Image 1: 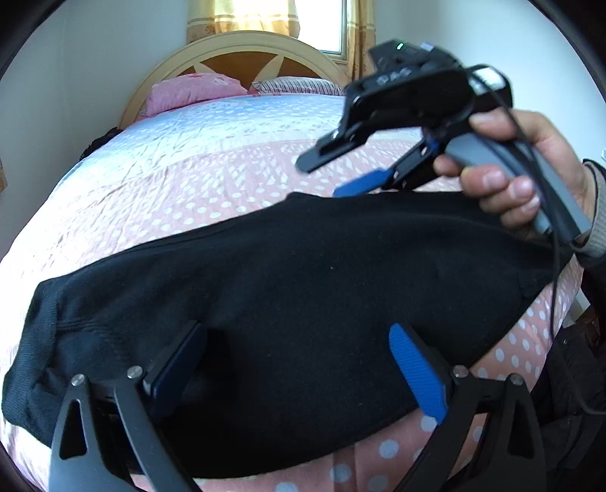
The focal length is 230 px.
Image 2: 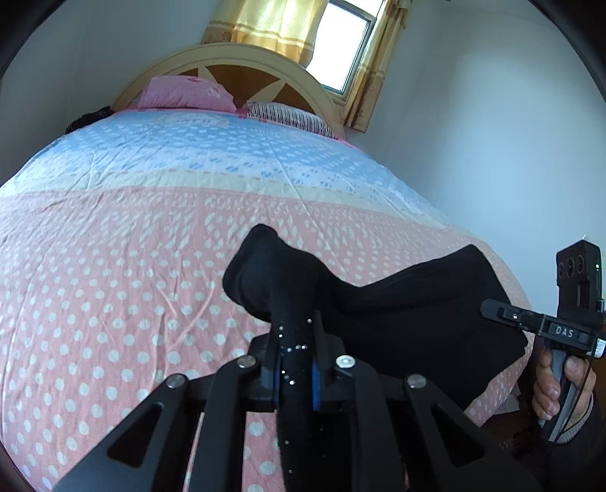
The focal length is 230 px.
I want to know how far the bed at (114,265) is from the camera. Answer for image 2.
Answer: 18 centimetres
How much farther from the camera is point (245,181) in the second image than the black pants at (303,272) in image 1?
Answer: 28 centimetres
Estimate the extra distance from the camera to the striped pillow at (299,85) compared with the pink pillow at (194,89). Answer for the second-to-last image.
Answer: 27 centimetres
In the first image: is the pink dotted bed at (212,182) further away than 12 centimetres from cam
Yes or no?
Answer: Yes
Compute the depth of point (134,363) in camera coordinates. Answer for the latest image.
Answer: 12 centimetres
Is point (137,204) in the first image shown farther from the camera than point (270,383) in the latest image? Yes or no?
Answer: Yes
